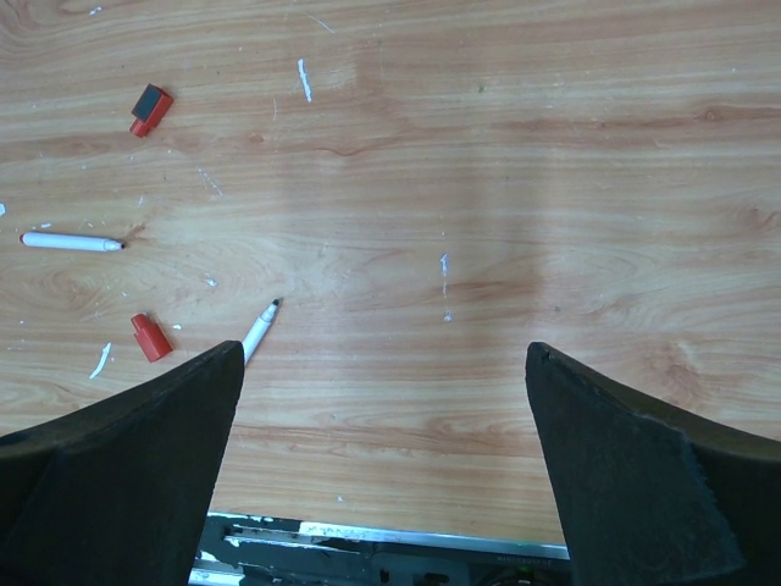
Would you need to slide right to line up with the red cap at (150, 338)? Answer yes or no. no
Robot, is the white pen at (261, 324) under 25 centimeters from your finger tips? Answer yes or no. yes
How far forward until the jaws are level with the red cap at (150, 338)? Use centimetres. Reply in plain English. 10.4 centimeters more.
